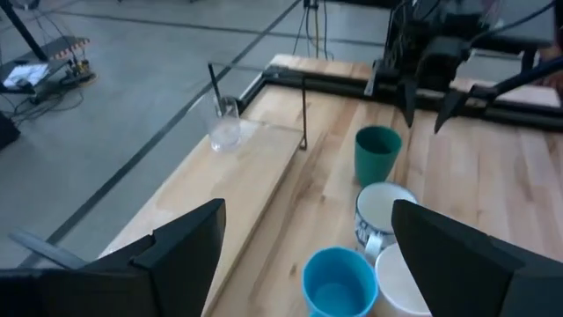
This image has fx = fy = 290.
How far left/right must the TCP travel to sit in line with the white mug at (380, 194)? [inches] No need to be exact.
Best guess: 5 inches right.

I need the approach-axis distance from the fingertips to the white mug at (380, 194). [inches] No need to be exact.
11 inches.

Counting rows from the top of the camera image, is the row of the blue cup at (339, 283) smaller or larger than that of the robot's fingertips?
The row number is larger for the blue cup at (339, 283).

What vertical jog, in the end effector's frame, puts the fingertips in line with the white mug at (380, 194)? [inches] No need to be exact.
It's 5 inches down.

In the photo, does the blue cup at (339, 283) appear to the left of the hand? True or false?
false

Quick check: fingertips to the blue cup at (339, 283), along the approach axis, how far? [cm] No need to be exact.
23 centimetres from the fingertips.

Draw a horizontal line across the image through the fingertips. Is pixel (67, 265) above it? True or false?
False.

